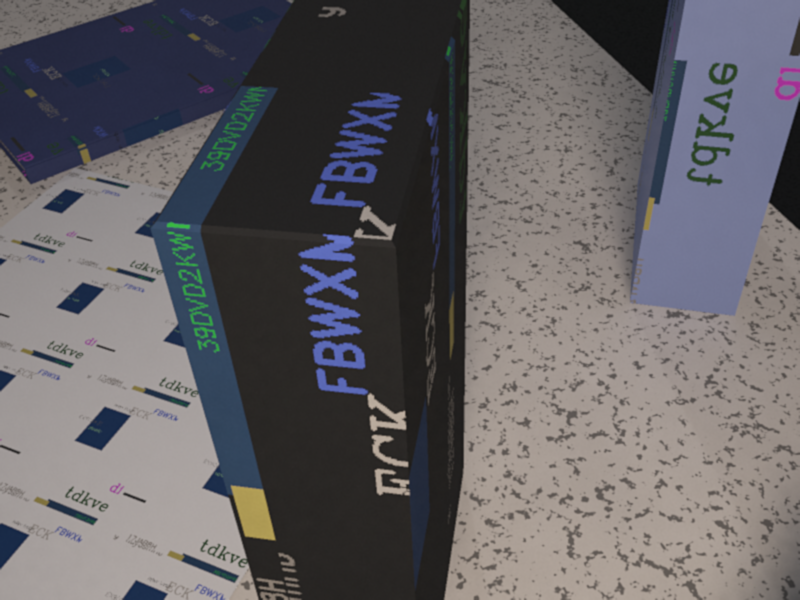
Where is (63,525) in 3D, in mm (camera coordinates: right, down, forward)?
(-115, 77, 300)

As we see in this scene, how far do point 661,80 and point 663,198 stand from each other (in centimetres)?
5.3

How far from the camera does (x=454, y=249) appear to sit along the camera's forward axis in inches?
8.22

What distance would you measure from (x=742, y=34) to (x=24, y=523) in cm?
29.1

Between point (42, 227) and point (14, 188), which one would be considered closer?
point (42, 227)

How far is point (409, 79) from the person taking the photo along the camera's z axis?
0.528 feet

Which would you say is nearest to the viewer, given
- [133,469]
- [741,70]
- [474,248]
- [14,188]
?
[741,70]

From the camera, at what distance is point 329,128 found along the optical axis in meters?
0.149

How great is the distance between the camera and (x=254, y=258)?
13.2 cm

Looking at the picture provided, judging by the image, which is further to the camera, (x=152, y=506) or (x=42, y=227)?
(x=42, y=227)

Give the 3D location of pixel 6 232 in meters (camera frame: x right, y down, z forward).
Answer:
(-0.191, -0.033, 0.426)

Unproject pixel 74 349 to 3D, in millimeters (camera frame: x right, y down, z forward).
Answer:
(-135, 21, 364)

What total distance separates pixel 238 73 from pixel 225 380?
398 mm

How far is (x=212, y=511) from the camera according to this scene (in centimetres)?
30.2

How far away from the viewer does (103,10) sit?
0.617 meters

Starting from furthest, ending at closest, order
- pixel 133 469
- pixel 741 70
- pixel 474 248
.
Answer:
pixel 474 248
pixel 133 469
pixel 741 70

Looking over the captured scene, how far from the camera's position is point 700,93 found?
0.990 feet

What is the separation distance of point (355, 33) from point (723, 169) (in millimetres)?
191

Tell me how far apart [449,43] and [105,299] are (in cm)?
26.1

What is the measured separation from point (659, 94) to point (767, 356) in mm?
113

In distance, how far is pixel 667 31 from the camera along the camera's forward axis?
35.4 cm

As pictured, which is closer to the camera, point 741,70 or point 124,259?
point 741,70

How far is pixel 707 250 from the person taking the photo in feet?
1.129
